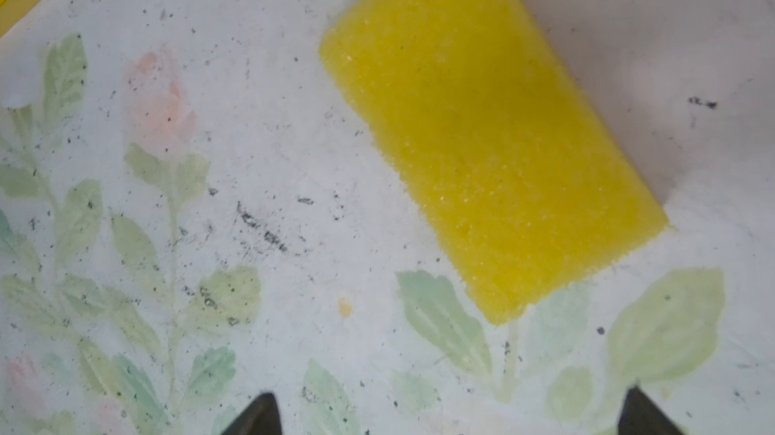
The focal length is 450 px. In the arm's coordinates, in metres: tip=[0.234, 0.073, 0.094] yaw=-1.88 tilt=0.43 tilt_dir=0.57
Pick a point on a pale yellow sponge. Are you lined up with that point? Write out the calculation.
Pale yellow sponge: pixel (530, 193)
Going straight down, the gripper lands at: (507, 276)
Error right in the picture ≈ 0.007 m
Error up in the picture ≈ 0.028 m
Picture right, in the arm's axes = (cos(yaw), sin(yaw)) = (cos(-1.88), sin(-1.88)) = (-0.304, -0.953)
Picture up, in the arm's axes = (-sin(yaw), cos(yaw)) = (0.953, -0.304)
Move = error right × picture right + error up × picture up = 0.007 × (-0.304, -0.953) + 0.028 × (0.953, -0.304) = (0.025, -0.015) m
Target = tip + move = (0.234, 0.073) + (0.025, -0.015) = (0.259, 0.058) m
Length of the move = √(0.025² + (-0.015)²) = 0.029 m
Lined up (within 0.02 m)? 0.029 ≥ 0.02, so no
